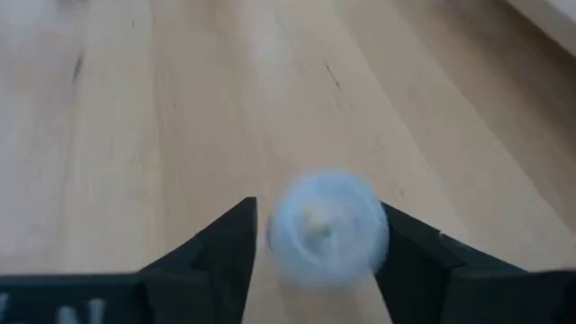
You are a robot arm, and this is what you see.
<question>How far is the ribbed whitish cap from my fingertips?</question>
<answer>0.8 inches</answer>
